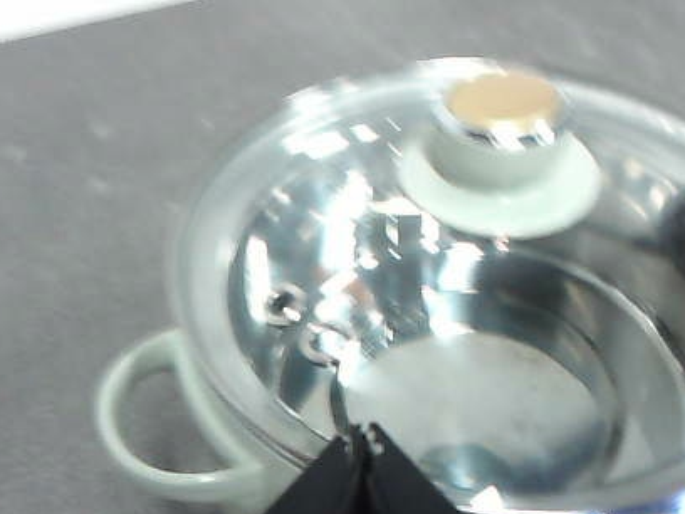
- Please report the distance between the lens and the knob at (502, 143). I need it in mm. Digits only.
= 237
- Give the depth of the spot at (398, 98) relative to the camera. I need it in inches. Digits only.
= 14.3
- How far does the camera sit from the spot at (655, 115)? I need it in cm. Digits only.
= 34.4
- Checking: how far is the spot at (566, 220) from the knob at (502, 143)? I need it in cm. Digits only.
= 3.3
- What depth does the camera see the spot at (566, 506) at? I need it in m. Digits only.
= 0.207
